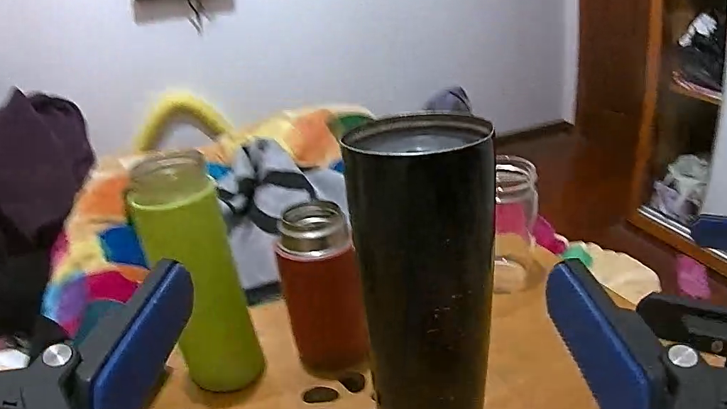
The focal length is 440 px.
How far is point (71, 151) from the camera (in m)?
0.845
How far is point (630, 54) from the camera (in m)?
2.017
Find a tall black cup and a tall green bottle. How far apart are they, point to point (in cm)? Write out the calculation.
Tall black cup: pixel (419, 172), depth ≈ 15.0 cm
Tall green bottle: pixel (171, 195), depth ≈ 24.6 cm
Difference in the image plane ≈ 14.1 cm
Depth difference = 24.6 - 15.0 = 9.6 cm
Straight-line distance = sqrt(difference in the image plane^2 + depth difference^2) = sqrt(14.1^2 + 9.6^2) = 17.1 cm
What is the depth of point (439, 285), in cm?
16.3
